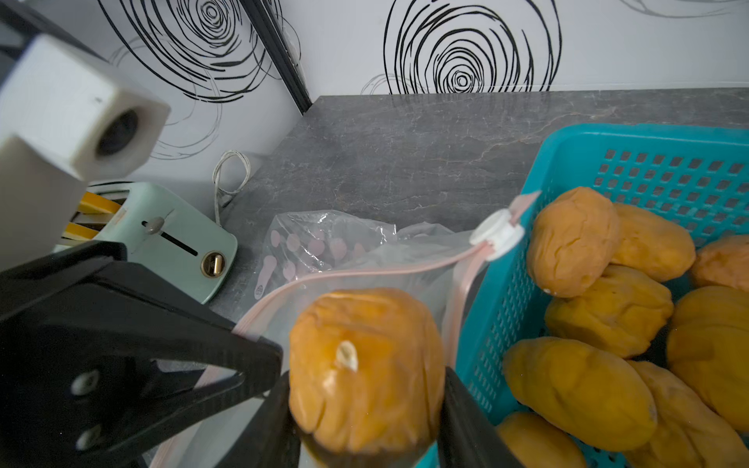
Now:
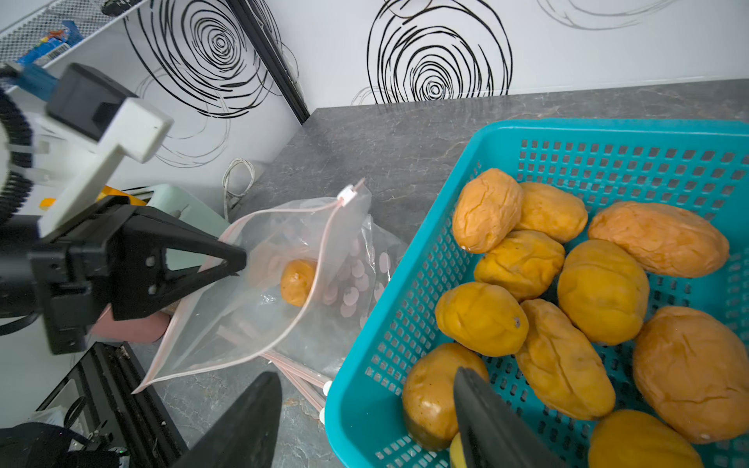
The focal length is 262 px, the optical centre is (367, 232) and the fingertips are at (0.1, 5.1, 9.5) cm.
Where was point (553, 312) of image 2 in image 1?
[682, 390]
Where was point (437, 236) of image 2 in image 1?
[511, 275]
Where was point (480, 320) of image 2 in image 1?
[599, 408]
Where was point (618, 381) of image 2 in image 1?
out of view
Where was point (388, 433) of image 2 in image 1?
out of view
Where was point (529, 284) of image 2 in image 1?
[634, 341]
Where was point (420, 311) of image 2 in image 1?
[487, 372]
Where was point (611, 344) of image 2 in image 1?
out of view
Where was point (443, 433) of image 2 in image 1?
out of view
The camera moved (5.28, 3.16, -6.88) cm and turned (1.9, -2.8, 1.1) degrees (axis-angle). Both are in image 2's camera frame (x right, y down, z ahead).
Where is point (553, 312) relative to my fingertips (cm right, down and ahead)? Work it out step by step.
Match in image 1: (682, 390)
Lens distortion: small
With the camera's turn undone = (682, 390) rotated by (-1.9, 2.8, -1.1) degrees = (726, 406)
Shift in x = 726 − 553 = 173 px
Pixels from centre = 726 − 367 = 359 px
Depth = (focal length × move right − pixels from centre × move ahead) ÷ shift = (262 × 5.28 − 359 × (-6.88)) ÷ 173 = (1383.36 − (-2469.92)) ÷ 173 = 3853.28 ÷ 173 = 22.3 cm
Right of the camera ≈ 15.9 cm
Down from the camera ≈ 6.4 cm
Offset = (right, down, depth) − fingertips = (15.9, 6.4, 22.3) − (0.1, 5.1, 9.5) = (15.8, 1.3, 12.8) cm
Between the fingers? no
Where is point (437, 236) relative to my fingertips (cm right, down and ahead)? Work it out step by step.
Match in image 1: (511, 275)
Lens distortion: small
With the camera's turn undone = (511, 275) rotated by (-1.9, 2.8, -1.1) degrees = (530, 282)
Shift in x = 530 − 437 = 93 px
Pixels from centre = 530 − 367 = 163 px
Depth = (focal length × move right − pixels from centre × move ahead) ÷ shift = (262 × 5.28 − 163 × (-6.88)) ÷ 93 = (1383.36 − (-1121.44)) ÷ 93 = 2504.8 ÷ 93 = 26.9 cm
Right of the camera = (x − centre x) × depth ÷ focal length = (437 − 367) × 26.9 ÷ 262 = 7.2 cm
Down from the camera = (y − centre y) × depth ÷ focal length = (236 − 232) × 26.9 ÷ 262 = 0.4 cm
Offset = (right, down, depth) − fingertips = (7.2, 0.4, 26.9) − (0.1, 5.1, 9.5) = (7.1, -4.7, 17.4) cm
Between the fingers? no
